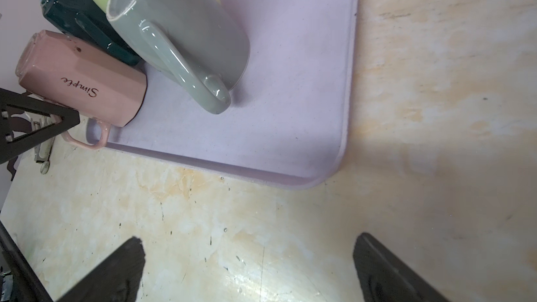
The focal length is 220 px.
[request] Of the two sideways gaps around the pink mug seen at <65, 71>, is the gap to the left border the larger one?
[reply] no
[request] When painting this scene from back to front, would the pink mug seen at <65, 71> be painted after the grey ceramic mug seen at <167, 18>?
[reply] no
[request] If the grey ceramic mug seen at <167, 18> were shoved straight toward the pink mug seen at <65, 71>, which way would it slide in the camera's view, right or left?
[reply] left
